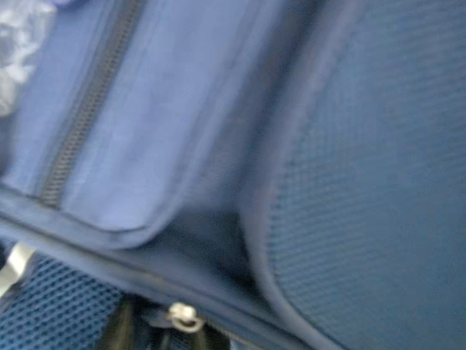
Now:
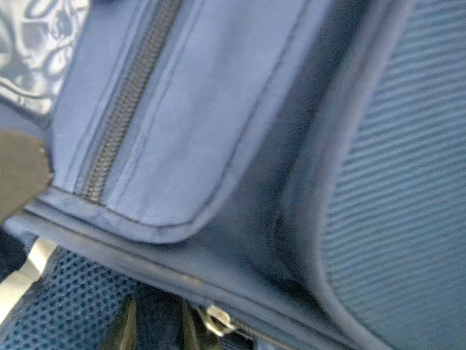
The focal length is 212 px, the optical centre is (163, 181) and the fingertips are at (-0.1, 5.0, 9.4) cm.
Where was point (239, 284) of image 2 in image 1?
[206, 284]
